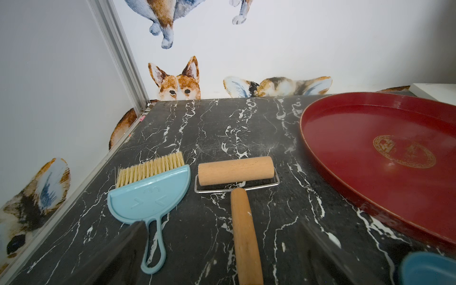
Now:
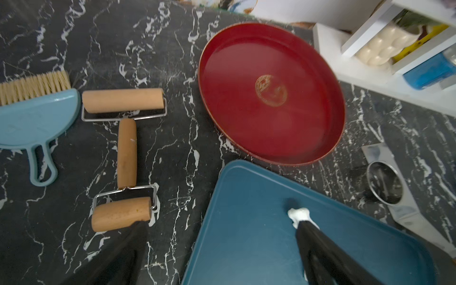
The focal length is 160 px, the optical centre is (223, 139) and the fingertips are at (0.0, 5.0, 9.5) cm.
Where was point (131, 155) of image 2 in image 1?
[252, 233]
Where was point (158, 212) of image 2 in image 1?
out of view
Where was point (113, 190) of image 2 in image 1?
out of view
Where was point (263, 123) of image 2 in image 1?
[423, 190]
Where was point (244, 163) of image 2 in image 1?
[434, 260]
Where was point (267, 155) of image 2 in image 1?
out of view
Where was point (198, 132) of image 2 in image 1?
[323, 206]
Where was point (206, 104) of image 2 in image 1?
[328, 168]
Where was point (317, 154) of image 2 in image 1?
out of view
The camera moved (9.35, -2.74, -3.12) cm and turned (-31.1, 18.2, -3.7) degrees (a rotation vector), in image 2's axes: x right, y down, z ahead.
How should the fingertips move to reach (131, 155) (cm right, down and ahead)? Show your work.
Same point in image 1: (252, 233)
Lens distortion: small
Without the rotation = (252, 233) rotated by (31.1, -18.2, 3.7) degrees = (196, 136)
Parallax in x = 196 - 131 = 65 px
Pixels from centre = 196 - 223 = -27 px
Depth = (focal length * move right - pixels from centre * move ahead) / parallax = (160 * 9.35 - (-27) * (-3.12)) / 65 = (1496 - 84.24) / 65 = 1411.76 / 65 = 21.7 cm
Right of the camera ≈ -12.4 cm
Down from the camera ≈ 2.0 cm
Offset = (right, down, depth) - fingertips = (-12.4, 2.0, 21.7) - (0.0, 5.0, 9.5) = (-12.4, -3.0, 12.2) cm
Between the fingers? no
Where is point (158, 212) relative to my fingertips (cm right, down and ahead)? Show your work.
Same point in image 1: out of view, so can't triangulate
Depth by eye ≈ 21.9 cm
Right of the camera ≈ -8.9 cm
Down from the camera ≈ 9.5 cm
Offset = (right, down, depth) - fingertips = (-8.9, 9.5, 21.9) - (0.0, 5.0, 9.5) = (-8.9, 4.5, 12.4) cm
Between the fingers? no
